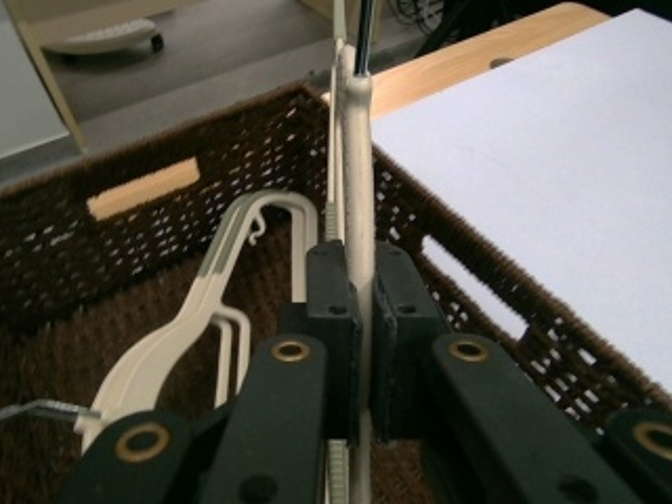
From where this photo was taken, how far away is the spot at [553, 152]? Answer in a sentence.
From the viewpoint of this photo, the spot at [553, 152] is 481mm away.

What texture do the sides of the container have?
They have a coarse woven texture with small gaps between the strands.

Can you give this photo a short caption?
Gripper holding a hanger over a basket

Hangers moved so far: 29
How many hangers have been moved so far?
29 hangers

The spot at [437, 271] further away than the spot at [74, 70]?
no

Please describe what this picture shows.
A black gripper holds a pale clothes hanger upright over a dark brown woven basket that has another hanger inside, with a white sheet on a wooden surface to the right.

What's the range from the camera to the basket at pixel [19, 242]? Answer in a sentence.
Measured from the camera, the basket at pixel [19, 242] is 278mm away.

Estimate how far from the lens the spot at [196, 265] is. Answer in a sentence.
The distance from the camera to the spot at [196, 265] is 364mm.

